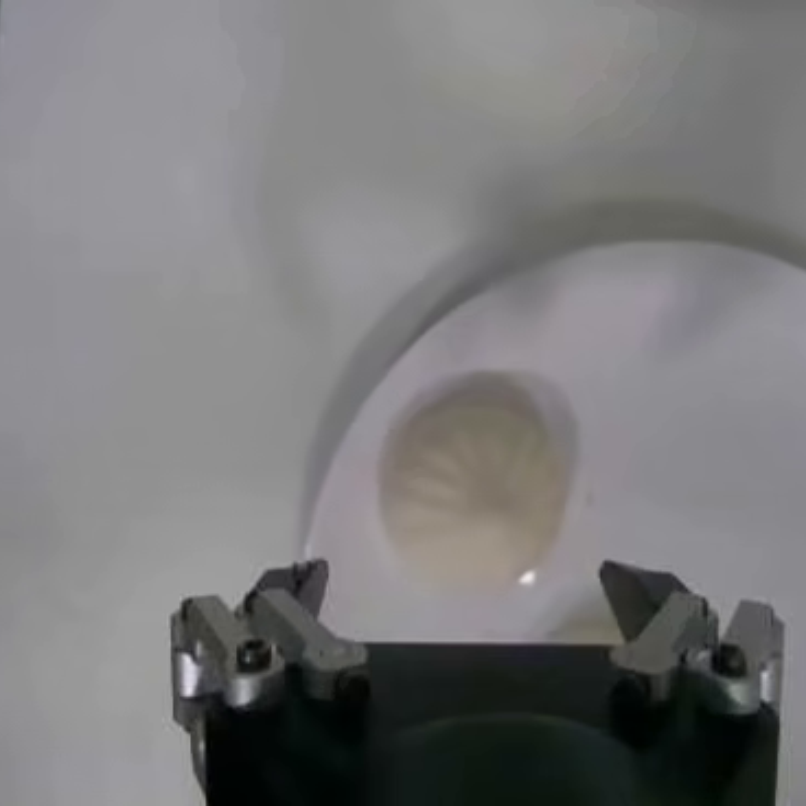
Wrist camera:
<question>what depth is the bun at
A) 218 millimeters
B) 320 millimeters</question>
<answer>B)</answer>
<question>Give your best guess for how wide the bun is.
A) 139 millimeters
B) 87 millimeters</question>
<answer>B)</answer>
<question>How far is the plate at (778,441) located from the bun at (476,480)?
A) 285 millimeters
B) 144 millimeters</question>
<answer>B)</answer>
<question>How far into the scene is the plate, counting from the camera?
A) 333 millimeters
B) 220 millimeters</question>
<answer>A)</answer>
